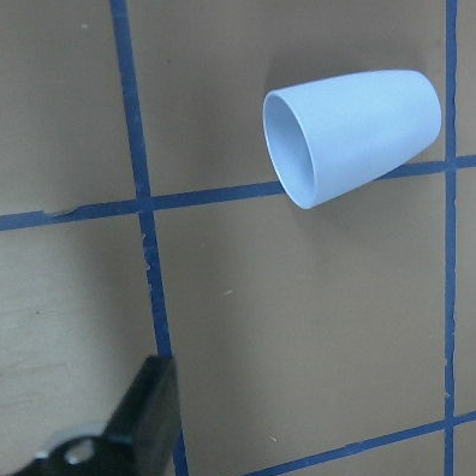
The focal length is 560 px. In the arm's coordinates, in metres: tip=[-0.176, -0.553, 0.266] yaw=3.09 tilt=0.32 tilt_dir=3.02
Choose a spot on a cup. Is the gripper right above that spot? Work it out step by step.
Cup: pixel (338, 131)
Going straight down, the gripper lands at: (214, 205)
Error right in the image ~ 0.067 m
Error up in the image ~ 0.054 m
Image right, in the arm's axes = (cos(yaw), sin(yaw)) = (cos(3.09), sin(3.09)) = (-0.999, 0.052)
Image up, in the arm's axes = (-sin(yaw), cos(yaw)) = (-0.052, -0.999)
Move = error right * image right + error up * image up = 0.067 * (-0.999, 0.052) + 0.054 * (-0.052, -0.999) = (-0.070, -0.050) m
Goal = tip + move = (-0.176, -0.553) + (-0.070, -0.050) = (-0.246, -0.603) m
Distance to move = sqrt((-0.070)**2 + (-0.050)**2) = 0.086 m
Lined up (within 0.02 m)? 0.086 >= 0.02, so no
